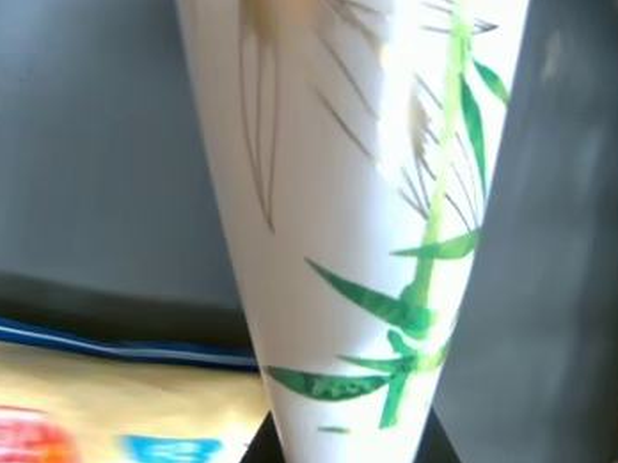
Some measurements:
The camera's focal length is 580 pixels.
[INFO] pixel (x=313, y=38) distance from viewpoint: 0.053m
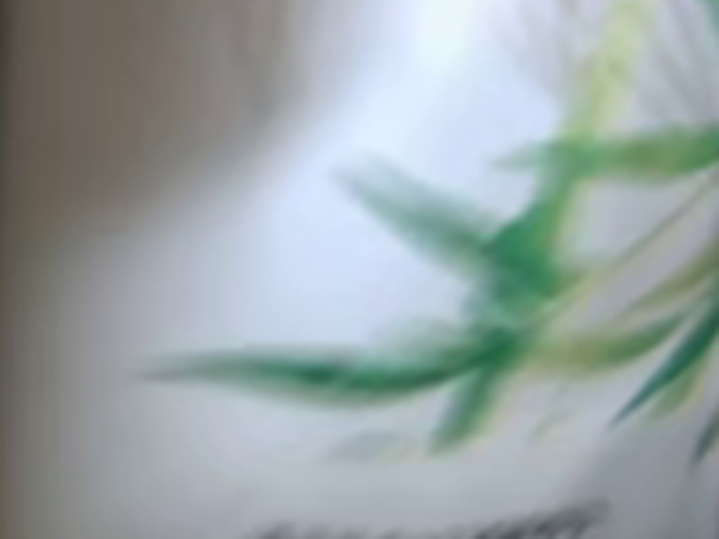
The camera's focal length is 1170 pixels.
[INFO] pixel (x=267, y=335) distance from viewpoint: 0.070m
